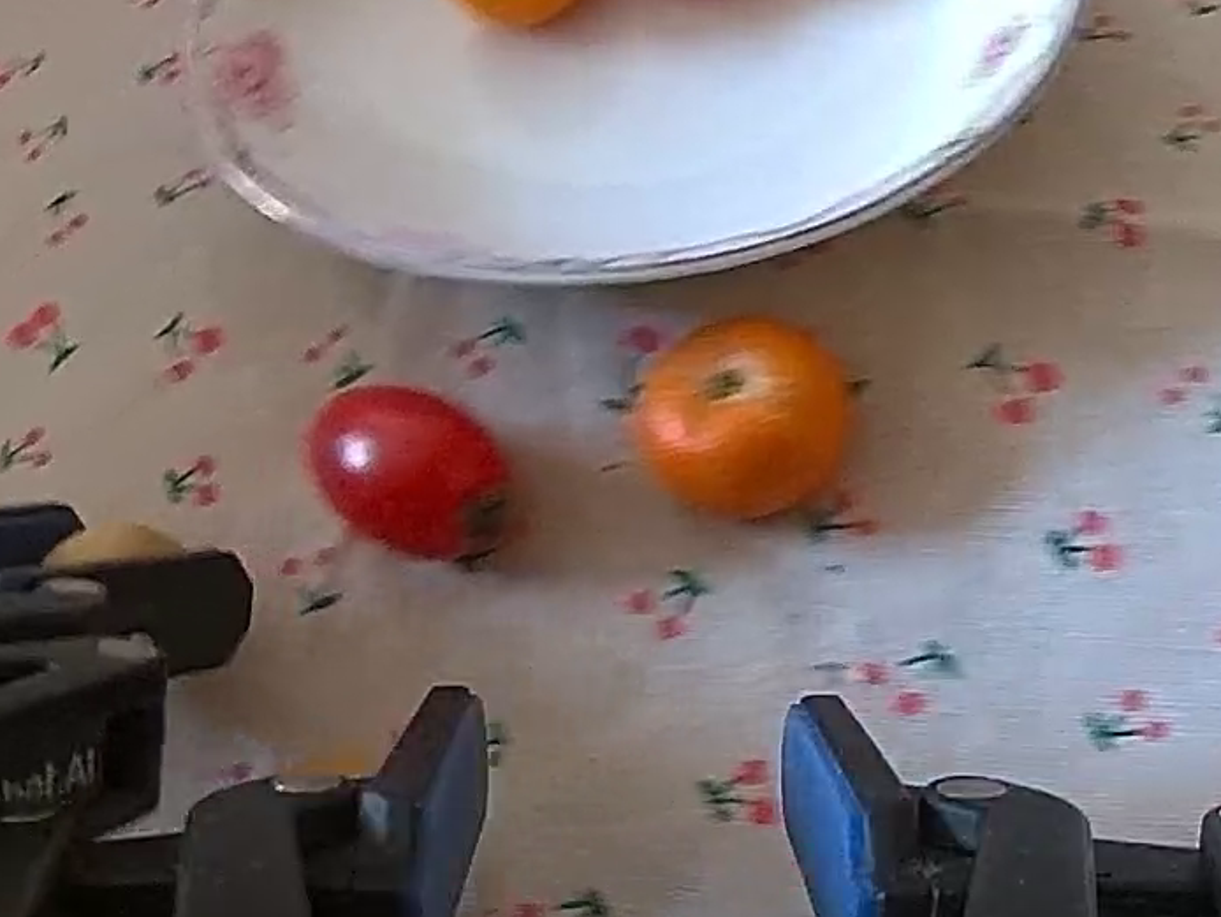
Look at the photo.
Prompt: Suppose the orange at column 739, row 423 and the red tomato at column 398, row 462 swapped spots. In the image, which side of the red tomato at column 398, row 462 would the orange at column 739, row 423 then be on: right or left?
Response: left

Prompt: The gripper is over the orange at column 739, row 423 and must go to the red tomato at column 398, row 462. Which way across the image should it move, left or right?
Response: left

